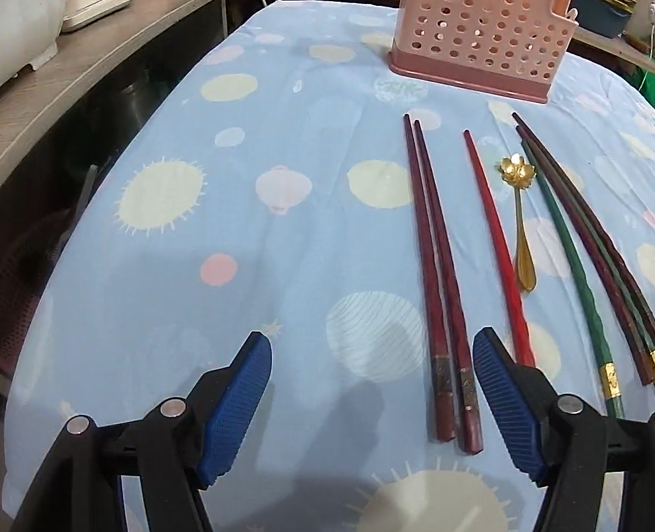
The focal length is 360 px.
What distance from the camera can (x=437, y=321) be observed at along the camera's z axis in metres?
0.168

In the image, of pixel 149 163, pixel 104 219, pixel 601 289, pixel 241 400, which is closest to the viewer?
pixel 241 400

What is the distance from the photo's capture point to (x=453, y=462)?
0.428 ft

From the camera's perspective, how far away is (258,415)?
14.4cm

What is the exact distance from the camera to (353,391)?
0.150m

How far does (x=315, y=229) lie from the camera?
0.201m

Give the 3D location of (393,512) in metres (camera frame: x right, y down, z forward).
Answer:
(0.023, 0.101, 0.119)

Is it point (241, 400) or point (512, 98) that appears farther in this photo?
point (512, 98)

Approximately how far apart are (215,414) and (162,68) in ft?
2.294

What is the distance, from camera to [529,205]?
218 mm

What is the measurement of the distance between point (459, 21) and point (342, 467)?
35.2cm

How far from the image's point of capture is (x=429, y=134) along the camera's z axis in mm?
257

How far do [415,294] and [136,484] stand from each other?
0.166 m

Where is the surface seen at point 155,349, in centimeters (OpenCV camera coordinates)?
(-8.4, 4.1, 15.8)

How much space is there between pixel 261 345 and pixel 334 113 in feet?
0.695

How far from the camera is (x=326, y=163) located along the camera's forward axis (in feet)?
0.762
